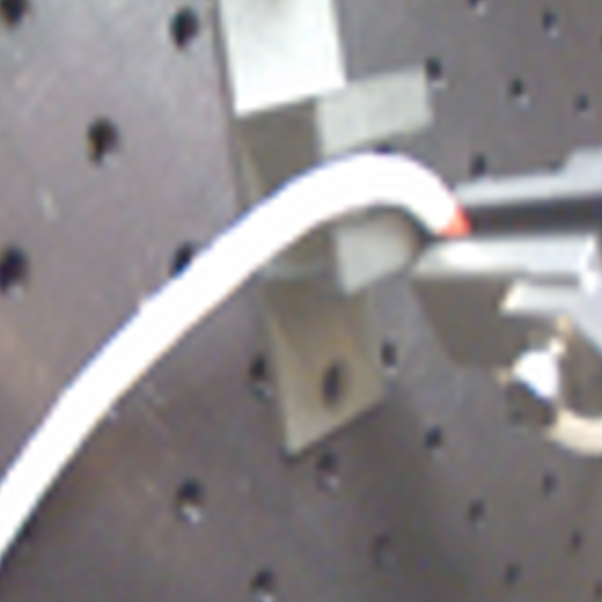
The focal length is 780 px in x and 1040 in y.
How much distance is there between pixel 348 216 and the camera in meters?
0.137

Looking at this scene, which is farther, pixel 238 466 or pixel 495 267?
pixel 238 466

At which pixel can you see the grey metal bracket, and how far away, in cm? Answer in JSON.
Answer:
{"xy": [304, 69], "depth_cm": 15.7}

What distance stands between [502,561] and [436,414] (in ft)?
0.150

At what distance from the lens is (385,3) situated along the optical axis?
175 mm

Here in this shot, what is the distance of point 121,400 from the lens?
0.138 metres

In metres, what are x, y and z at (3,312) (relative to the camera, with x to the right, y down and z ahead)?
(-0.050, 0.002, 0.124)

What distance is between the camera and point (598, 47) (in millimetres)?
233

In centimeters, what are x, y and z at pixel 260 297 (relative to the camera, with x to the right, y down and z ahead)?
(-0.8, -0.1, 15.5)

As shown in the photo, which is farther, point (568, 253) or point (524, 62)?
point (524, 62)

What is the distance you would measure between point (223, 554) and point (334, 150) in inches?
2.56

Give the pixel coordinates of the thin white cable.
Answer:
[106, 378]

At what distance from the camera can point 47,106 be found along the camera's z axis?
0.128 meters

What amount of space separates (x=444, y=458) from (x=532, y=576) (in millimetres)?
53

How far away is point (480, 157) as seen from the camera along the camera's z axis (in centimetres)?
19.9

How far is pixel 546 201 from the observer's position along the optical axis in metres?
0.121

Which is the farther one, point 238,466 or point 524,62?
point 524,62

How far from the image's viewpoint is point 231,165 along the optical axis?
0.495ft

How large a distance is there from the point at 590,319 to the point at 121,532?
88 millimetres
